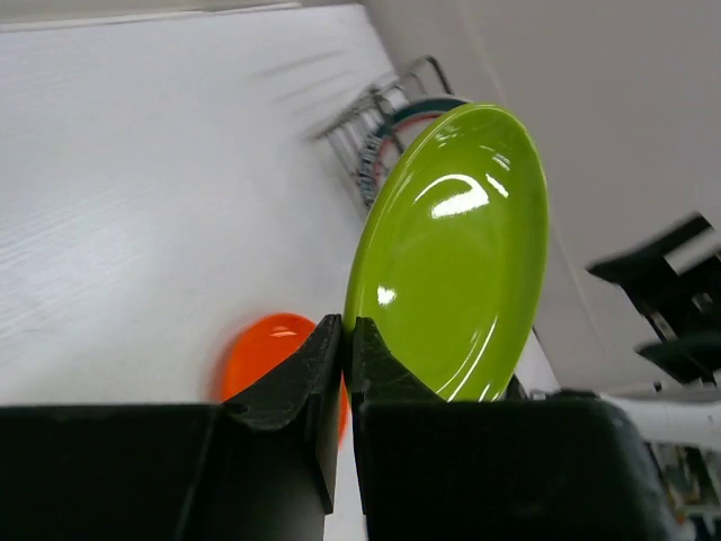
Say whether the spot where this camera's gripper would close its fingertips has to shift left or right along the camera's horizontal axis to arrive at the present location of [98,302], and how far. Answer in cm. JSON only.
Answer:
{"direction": "left", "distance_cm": 17.5}

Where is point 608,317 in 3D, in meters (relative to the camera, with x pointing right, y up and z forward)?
(0.524, -0.086, 0.936)

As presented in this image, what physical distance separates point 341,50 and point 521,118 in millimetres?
365

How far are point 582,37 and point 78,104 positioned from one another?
0.747 m

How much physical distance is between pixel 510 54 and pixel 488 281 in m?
0.712

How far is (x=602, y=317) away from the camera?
3.091 feet

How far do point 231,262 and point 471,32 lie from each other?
2.129 feet

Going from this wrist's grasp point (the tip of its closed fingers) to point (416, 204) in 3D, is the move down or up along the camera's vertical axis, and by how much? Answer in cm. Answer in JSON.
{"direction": "up", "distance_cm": 4.4}

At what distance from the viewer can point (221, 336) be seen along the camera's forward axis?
0.369 meters

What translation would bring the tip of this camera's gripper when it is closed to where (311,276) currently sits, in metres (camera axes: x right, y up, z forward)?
(-0.051, 0.016, 0.330)

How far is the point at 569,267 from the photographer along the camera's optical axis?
92.0cm

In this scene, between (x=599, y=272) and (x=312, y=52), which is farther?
(x=312, y=52)

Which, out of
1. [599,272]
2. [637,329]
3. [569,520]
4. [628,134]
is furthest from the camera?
[637,329]

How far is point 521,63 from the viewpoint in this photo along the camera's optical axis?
774 millimetres

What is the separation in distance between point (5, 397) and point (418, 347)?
23.6 cm

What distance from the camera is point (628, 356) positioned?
3.161 ft

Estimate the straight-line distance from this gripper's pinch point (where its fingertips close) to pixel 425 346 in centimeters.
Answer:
5.2

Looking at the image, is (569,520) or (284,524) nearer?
(569,520)

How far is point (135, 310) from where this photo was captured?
317 mm

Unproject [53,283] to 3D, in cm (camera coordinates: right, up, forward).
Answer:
(-19.8, -0.4, 27.8)

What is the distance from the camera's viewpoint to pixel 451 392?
0.208 m

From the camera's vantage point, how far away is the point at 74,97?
0.319 meters

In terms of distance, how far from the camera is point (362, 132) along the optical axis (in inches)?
25.11

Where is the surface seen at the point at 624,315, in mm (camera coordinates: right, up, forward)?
(550, -80, 922)

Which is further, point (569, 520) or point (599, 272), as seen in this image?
point (599, 272)

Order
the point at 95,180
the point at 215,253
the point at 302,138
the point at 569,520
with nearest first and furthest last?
the point at 569,520 → the point at 95,180 → the point at 215,253 → the point at 302,138

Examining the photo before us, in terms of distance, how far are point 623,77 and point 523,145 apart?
701 mm
